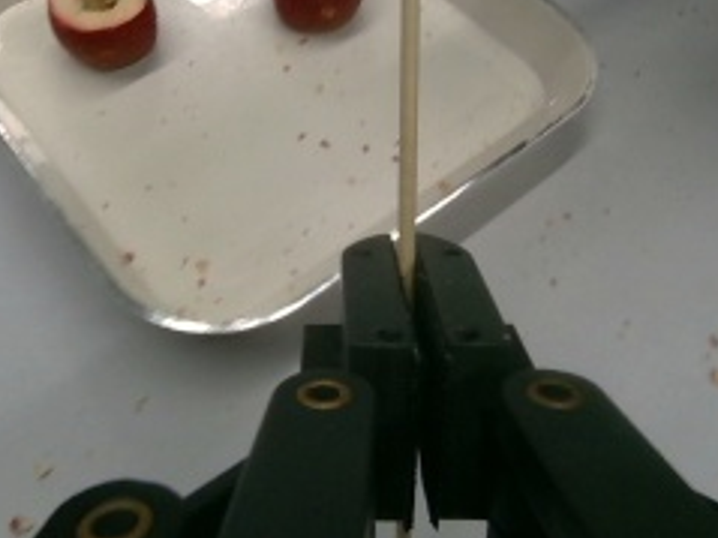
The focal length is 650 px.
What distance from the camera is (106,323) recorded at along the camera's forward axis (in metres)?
0.150

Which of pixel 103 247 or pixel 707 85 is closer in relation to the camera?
pixel 103 247

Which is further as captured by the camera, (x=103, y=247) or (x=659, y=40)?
(x=659, y=40)

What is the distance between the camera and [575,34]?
18.9cm

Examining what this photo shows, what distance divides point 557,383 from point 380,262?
32 mm

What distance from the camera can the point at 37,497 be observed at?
0.130 metres

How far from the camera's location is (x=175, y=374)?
0.146m

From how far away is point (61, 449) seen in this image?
13.5 centimetres

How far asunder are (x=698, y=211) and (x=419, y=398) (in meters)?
0.138

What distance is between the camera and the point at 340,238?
16.5cm

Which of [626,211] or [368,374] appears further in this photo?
[626,211]

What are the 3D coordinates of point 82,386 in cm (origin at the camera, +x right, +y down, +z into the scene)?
(-6.1, 2.6, 14.2)

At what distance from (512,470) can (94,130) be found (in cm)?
14.9

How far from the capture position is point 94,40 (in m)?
0.169

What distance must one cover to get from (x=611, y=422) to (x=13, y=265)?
0.141 meters

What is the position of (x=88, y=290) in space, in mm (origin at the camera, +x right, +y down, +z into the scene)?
(-65, 5, 154)

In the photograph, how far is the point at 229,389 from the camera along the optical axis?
0.145 m
